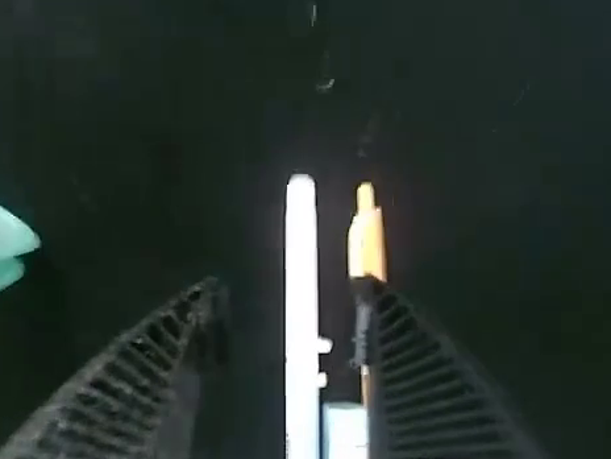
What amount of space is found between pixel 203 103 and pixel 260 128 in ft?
0.091

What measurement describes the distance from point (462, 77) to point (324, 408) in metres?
0.164

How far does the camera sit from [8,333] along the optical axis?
230 millimetres

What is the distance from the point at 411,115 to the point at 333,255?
2.99 inches

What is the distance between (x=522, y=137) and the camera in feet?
0.917

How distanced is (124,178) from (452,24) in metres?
0.172

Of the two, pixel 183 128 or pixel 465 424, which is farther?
pixel 183 128

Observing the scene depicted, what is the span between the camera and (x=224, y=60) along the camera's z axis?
0.271m

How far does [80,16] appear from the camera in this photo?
0.267m

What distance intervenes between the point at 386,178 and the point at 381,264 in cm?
3.9

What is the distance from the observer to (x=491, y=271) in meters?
0.262

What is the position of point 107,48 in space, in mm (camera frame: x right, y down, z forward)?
(-89, -81, 264)

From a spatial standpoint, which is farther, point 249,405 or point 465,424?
point 249,405

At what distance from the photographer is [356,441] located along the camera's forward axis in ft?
0.730

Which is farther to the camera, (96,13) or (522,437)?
(96,13)

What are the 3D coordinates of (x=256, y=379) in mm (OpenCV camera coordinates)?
(-20, 59, 239)

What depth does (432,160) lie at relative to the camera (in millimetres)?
271

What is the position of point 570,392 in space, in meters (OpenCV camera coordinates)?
(0.109, 0.067, 0.254)

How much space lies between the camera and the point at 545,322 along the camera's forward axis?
259 millimetres

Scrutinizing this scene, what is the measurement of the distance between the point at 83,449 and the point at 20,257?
0.551 feet

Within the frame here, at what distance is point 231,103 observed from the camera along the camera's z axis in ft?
0.871
